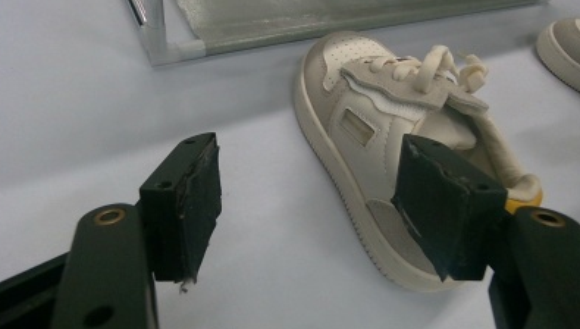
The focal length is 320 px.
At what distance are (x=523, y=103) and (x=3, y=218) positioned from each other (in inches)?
14.11

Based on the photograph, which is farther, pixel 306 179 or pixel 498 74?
pixel 498 74

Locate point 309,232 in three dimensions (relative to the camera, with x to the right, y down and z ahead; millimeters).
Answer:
(10, 35, 164)

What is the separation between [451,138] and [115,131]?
0.558 ft

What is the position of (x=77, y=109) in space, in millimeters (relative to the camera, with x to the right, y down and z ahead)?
(-116, -30, 172)

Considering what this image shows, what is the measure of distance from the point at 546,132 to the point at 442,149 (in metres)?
0.232

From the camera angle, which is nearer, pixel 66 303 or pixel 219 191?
pixel 66 303

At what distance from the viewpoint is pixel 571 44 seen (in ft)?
0.966

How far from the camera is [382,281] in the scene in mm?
159

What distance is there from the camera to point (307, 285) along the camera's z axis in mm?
150

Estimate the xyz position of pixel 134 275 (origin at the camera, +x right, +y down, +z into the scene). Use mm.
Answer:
(-28, 20, 57)

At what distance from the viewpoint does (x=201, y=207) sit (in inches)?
3.47

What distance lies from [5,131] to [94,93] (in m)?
0.045

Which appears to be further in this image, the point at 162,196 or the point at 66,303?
the point at 162,196

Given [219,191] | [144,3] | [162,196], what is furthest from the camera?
[144,3]

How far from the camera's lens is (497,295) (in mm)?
69

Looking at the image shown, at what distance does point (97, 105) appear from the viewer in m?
0.177

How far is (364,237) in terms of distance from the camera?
0.526 feet

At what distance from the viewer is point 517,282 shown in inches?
2.57

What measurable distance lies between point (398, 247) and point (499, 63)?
0.831ft

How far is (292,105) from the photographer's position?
0.688ft

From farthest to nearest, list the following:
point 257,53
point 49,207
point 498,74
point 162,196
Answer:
point 498,74 → point 257,53 → point 49,207 → point 162,196

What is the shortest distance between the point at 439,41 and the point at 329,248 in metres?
0.238
